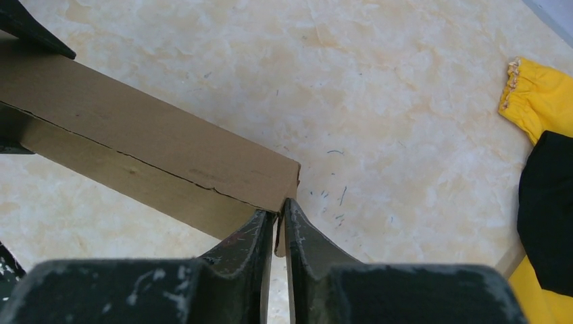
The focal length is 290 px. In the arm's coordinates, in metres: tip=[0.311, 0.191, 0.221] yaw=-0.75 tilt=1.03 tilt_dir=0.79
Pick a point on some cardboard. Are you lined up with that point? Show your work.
Cardboard: at (188, 168)
Spot straight below the gripper: (278, 204)
Gap right in the picture: about -0.046 m
Gap up in the picture: about 0.017 m
Picture right, in the arm's axes = (cos(yaw), sin(yaw)) = (cos(-0.75), sin(-0.75)) = (0.732, -0.682)
Picture up, in the arm's axes = (-sin(yaw), cos(yaw)) = (0.682, 0.732)
Move = gap right * picture right + gap up * picture up = -0.046 * (0.732, -0.682) + 0.017 * (0.682, 0.732) = (-0.022, 0.044) m
Target = tip + move = (0.311, 0.191) + (-0.022, 0.044) = (0.289, 0.235) m
Distance to move = sqrt((-0.022)^2 + 0.044^2) = 0.049 m
Lined up (within 0.02 m)? 0.049 >= 0.02, so no
